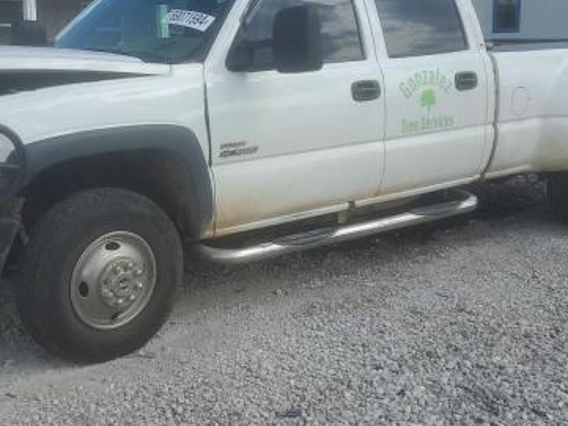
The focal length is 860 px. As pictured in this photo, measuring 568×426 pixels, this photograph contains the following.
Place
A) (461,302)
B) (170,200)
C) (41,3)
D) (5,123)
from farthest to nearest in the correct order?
(41,3) > (461,302) > (170,200) > (5,123)

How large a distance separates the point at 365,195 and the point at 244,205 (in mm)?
947

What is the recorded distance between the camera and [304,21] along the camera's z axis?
420 centimetres

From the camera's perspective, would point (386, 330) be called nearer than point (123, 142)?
No

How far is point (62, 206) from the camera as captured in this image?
12.4 feet

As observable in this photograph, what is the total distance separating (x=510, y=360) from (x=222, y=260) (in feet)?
4.80

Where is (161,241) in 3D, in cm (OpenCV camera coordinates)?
(-58, 14, 407)

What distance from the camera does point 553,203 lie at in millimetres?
6844

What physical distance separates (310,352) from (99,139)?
4.82ft

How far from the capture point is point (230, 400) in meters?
3.73

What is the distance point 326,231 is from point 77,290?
158 centimetres

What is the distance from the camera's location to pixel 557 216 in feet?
22.7

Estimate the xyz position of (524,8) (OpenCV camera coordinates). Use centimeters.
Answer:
(536, -459, 1965)

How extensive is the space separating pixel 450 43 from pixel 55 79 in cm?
274

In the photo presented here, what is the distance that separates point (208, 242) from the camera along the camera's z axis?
16.4 feet

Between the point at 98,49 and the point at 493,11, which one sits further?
the point at 493,11

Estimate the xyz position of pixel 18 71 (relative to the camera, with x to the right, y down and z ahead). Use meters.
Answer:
(-1.15, -0.61, 3.60)

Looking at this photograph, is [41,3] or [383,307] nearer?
[383,307]

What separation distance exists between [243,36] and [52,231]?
1.45 meters

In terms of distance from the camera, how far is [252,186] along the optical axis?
14.6ft

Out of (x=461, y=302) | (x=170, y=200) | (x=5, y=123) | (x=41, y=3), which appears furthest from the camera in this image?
(x=41, y=3)

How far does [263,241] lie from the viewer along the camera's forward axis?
4845 mm

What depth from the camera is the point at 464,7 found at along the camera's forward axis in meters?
5.71
